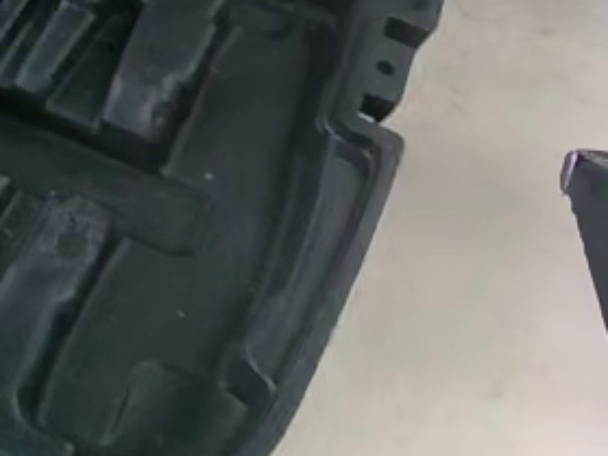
Measured from the camera, point (245, 217) is 20.1 cm away.
The distance between the lens and point (166, 14) is 21.0 cm.
Looking through the camera, point (491, 372) is about 21.2 cm away.
The Euclidean distance from point (166, 14) to point (68, 267) measures 7.1 cm.
Of point (112, 97) and point (495, 77), the one nearer the lens is point (112, 97).
The camera sees point (177, 70) at a depth of 20.5 cm.
The range from the camera to point (68, 267) is 17.9 cm.
